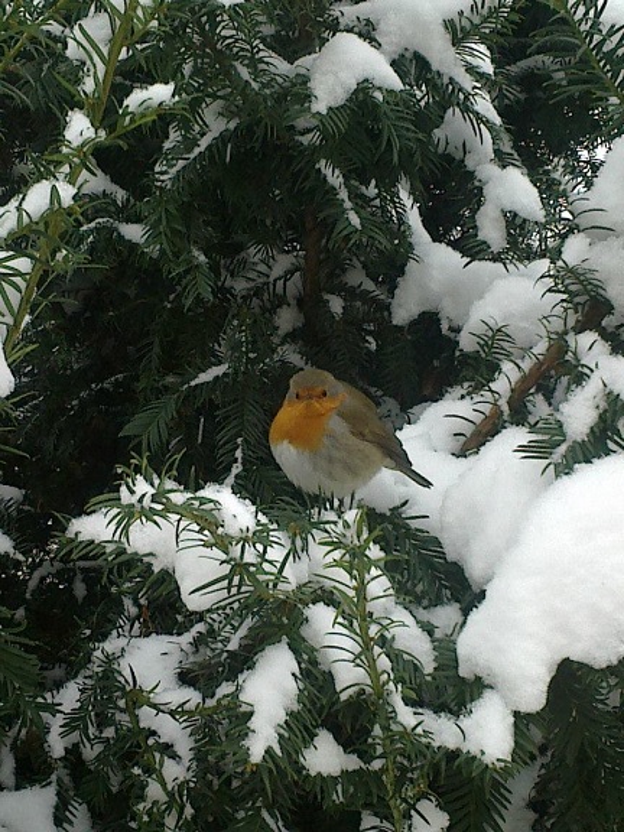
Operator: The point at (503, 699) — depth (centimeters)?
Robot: About 53.1 cm.
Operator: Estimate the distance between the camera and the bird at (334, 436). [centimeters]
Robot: About 91.1 cm.
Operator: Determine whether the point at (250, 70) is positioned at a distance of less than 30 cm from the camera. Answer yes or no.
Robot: No.
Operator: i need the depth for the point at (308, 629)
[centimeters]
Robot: About 55.7 cm.
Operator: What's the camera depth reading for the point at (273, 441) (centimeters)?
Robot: About 85.8 cm.
